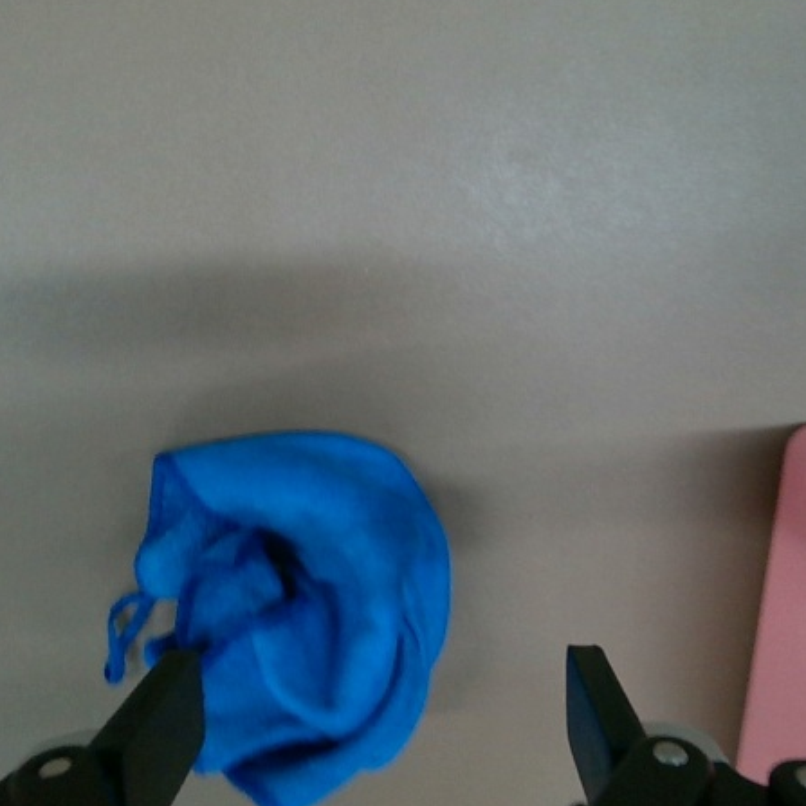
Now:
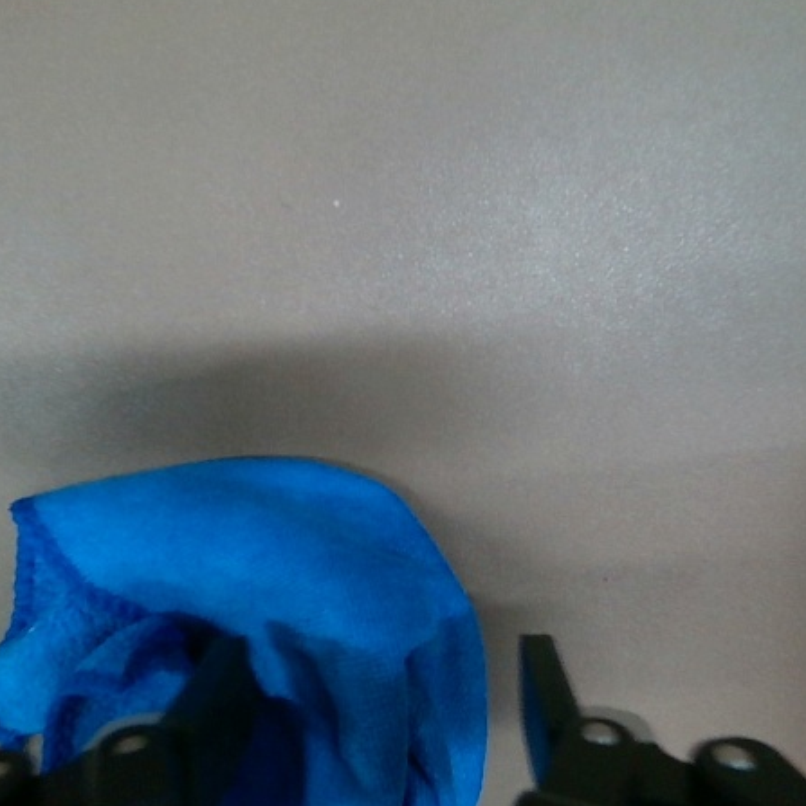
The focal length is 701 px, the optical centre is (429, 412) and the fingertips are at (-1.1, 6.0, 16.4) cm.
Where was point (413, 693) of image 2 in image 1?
[408, 580]
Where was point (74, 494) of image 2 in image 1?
[198, 452]
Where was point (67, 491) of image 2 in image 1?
[193, 449]
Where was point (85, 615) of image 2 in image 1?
[202, 526]
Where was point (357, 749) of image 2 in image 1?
[374, 607]
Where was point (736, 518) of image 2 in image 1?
[614, 479]
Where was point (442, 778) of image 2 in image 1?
[420, 630]
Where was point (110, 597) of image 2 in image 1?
[219, 516]
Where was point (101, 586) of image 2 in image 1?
[215, 510]
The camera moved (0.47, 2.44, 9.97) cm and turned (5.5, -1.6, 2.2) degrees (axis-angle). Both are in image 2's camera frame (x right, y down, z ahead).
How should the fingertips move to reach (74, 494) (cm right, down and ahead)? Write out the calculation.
Match in image 1: (198, 452)
Lens distortion: small
Corrected for the turn = (198, 452) rotated by (-5.5, 1.6, -2.2) degrees = (220, 528)
Parallax in x = 220 - 74 = 146 px
Pixels from centre = 220 - 429 = -209 px
Depth = (focal length * move right - pixels from centre * move ahead) / parallax = (701 * 0.47 - (-209) * 9.97) / 146 = (329.47 - (-2083.73)) / 146 = 2413.2 / 146 = 16.5 cm
Right of the camera = (x - centre x) * depth / focal length = (74 - 429) * 16.5 / 701 = -8.4 cm
Down from the camera = (y - centre y) * depth / focal length = (494 - 412) * 16.5 / 701 = 1.9 cm
Offset = (right, down, depth) - fingertips = (-8.4, 1.9, 16.5) - (-1.1, 6.0, 16.4) = (-7.3, -4.1, 0.1) cm
Between the fingers? no
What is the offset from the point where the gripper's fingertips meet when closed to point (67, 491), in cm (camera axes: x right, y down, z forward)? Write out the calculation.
Match in image 1: (193, 449)
Lens distortion: small
Corrected for the turn = (193, 449) rotated by (-5.5, 1.6, -2.2) degrees = (215, 525)
Parallax in x = 215 - 67 = 148 px
Pixels from centre = 215 - 429 = -214 px
Depth = (focal length * move right - pixels from centre * move ahead) / parallax = (701 * 0.47 - (-214) * 9.97) / 148 = (329.47 - (-2133.58)) / 148 = 2463.05 / 148 = 16.6 cm
Right of the camera = (x - centre x) * depth / focal length = (67 - 429) * 16.6 / 701 = -8.6 cm
Down from the camera = (y - centre y) * depth / focal length = (491 - 412) * 16.6 / 701 = 1.9 cm
Offset = (right, down, depth) - fingertips = (-8.6, 1.9, 16.6) - (-1.1, 6.0, 16.4) = (-7.5, -4.1, 0.2) cm
Between the fingers? no
